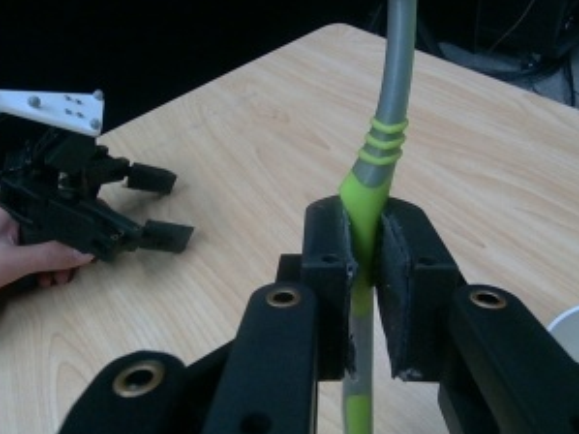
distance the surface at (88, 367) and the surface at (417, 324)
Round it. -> 29cm
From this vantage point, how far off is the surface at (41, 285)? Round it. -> 36cm
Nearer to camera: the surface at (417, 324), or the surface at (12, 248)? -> The surface at (417, 324)
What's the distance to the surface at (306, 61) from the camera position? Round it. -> 55cm
